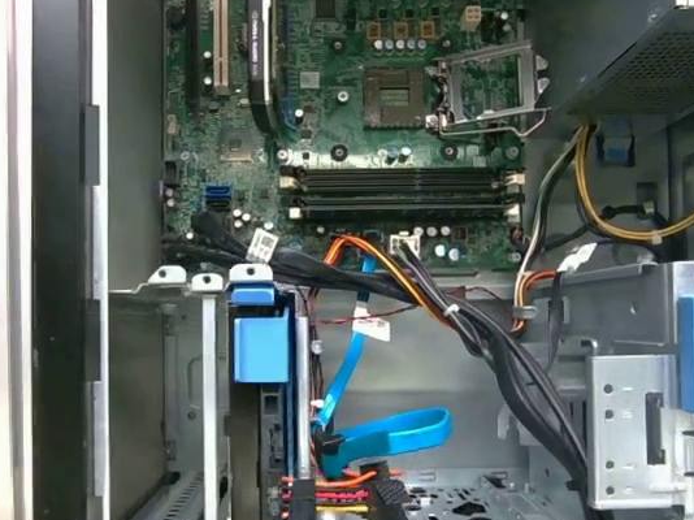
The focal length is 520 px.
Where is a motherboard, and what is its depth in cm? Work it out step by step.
Pixel: (368, 112)
Edges: (165, 125), (525, 131)
Size in the image = √((525 - 165)² + (131 - 125)²) = 360 px
Real size ≈ 24.0 cm
Distance from the camera = focal length · real size / size in the image = 520 · 24.0 / 360 = 34.7 cm
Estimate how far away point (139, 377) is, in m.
0.31
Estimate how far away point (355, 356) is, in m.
0.30
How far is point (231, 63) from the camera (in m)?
0.35
